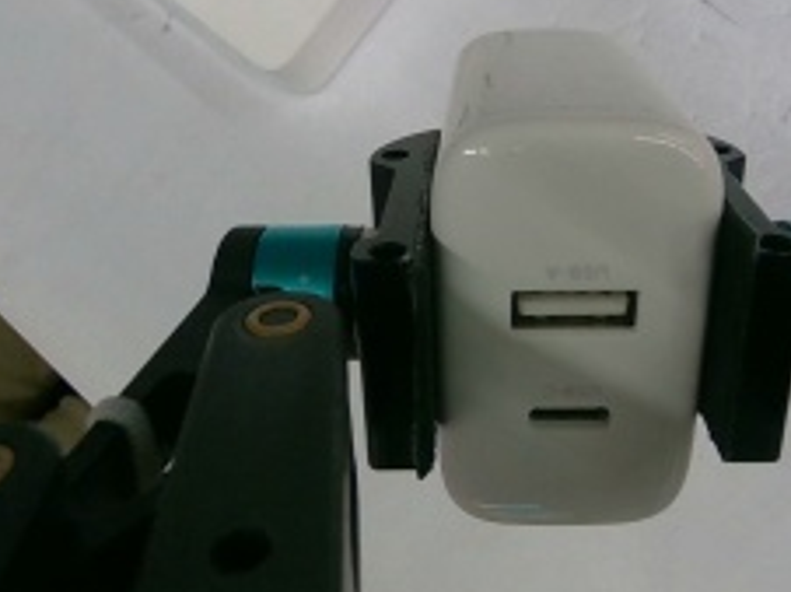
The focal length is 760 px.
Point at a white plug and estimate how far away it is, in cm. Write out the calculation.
Pixel: (575, 190)
Opposite edges: (439, 276), (708, 276)
Size in the image = 708 − 439 = 269 px
Physical size ≈ 3.1 cm
Distance from the camera = focal length × physical size / size in the image = 760 × 3.1 / 269 = 8.8 cm
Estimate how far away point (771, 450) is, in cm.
8.9
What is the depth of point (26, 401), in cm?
46.4
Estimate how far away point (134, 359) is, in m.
0.267
